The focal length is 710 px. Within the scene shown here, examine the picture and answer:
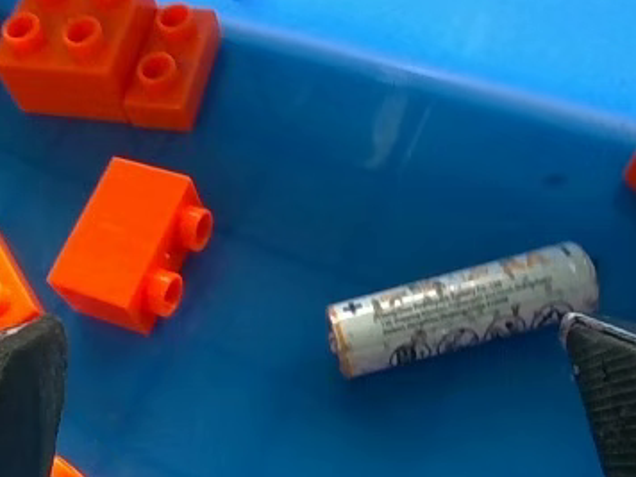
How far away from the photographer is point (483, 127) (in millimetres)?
159

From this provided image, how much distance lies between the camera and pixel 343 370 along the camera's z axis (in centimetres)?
13.1

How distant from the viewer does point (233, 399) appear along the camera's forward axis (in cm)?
13.5

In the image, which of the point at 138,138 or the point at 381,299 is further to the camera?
the point at 138,138

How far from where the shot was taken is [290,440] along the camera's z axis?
0.428 feet

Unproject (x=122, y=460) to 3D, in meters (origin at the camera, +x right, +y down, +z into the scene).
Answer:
(-0.037, 0.043, 0.130)

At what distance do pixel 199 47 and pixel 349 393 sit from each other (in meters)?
0.09

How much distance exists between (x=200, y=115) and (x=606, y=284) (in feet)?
0.31

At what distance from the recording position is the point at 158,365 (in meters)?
0.14

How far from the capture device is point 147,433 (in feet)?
0.43

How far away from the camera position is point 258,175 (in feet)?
0.52

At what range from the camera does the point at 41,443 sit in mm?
82

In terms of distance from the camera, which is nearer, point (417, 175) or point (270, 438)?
point (270, 438)

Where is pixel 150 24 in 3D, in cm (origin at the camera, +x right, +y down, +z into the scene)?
(-4.0, -5.1, 16.7)

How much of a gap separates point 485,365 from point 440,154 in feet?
0.15

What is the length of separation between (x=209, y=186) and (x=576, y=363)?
0.288 feet

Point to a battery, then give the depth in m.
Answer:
(465,308), 0.127 m
